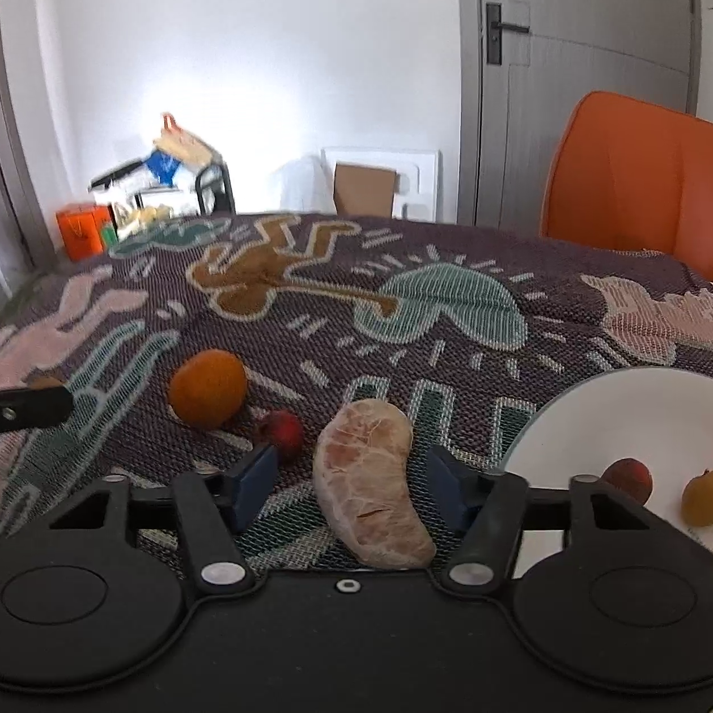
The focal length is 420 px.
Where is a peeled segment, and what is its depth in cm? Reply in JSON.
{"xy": [363, 448], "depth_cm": 18.2}
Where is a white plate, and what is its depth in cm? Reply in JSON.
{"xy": [681, 422], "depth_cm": 16.0}
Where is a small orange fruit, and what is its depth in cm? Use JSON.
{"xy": [209, 389], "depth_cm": 19.8}
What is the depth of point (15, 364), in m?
0.264
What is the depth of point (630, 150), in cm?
46.3
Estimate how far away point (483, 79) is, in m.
1.182
